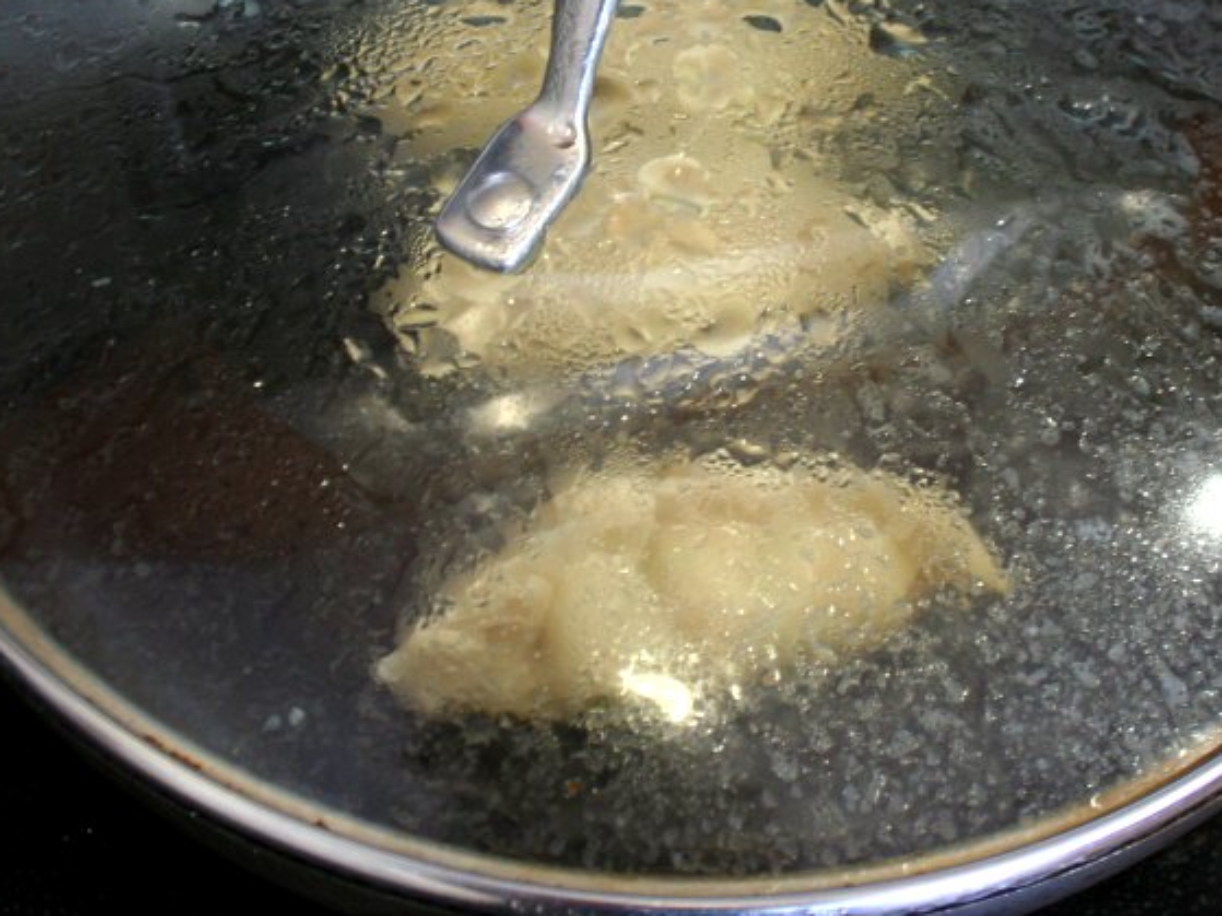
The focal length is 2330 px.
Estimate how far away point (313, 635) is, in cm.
34.6
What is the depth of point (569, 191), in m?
0.363
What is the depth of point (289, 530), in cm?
35.1
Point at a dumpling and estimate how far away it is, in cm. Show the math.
Pixel: (683, 591)
Edge pixels: (381, 661), (967, 525)
Apparent size = sqrt((967 - 381)^2 + (661 - 525)^2) = 602 px
Real size ≈ 9.0 cm
Distance from the camera = focal length * real size / apparent size = 2330 * 9.0 / 602 = 34.8 cm
